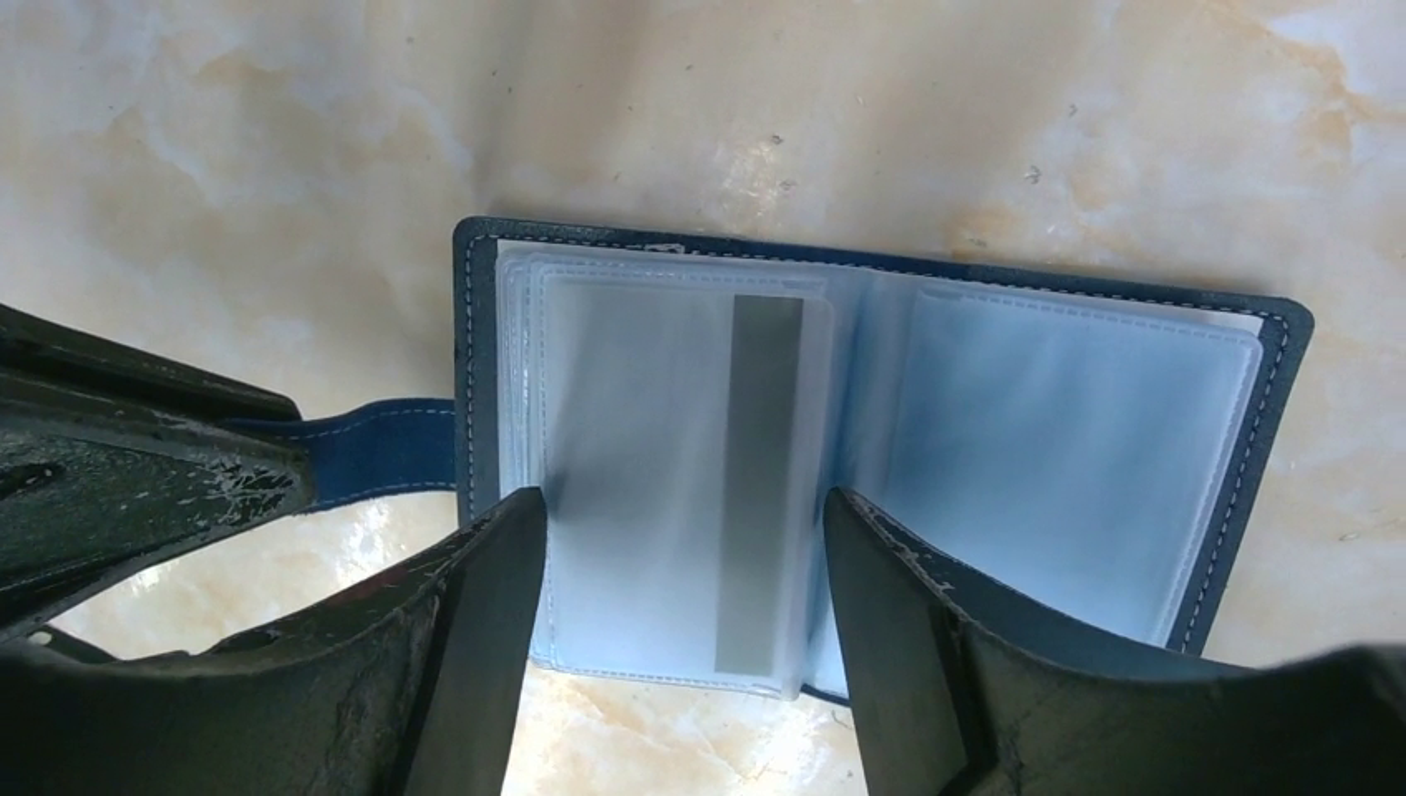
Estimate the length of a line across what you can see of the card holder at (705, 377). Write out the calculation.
Real span: about 15.7 cm
Edges: (462, 438), (1244, 518)
Apparent span = sqrt((1244 - 462)^2 + (518 - 438)^2) = 786 px
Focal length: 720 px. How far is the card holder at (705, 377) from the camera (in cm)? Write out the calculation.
Depth = focal length * real span / apparent span = 720 * 15.7 / 786 = 14.4 cm
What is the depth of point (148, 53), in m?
0.15
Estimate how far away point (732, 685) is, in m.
0.16
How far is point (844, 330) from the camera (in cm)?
13.5
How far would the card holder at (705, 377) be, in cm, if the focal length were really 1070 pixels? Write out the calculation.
Depth = focal length * real span / apparent span = 1070 * 15.7 / 786 = 21.4 cm
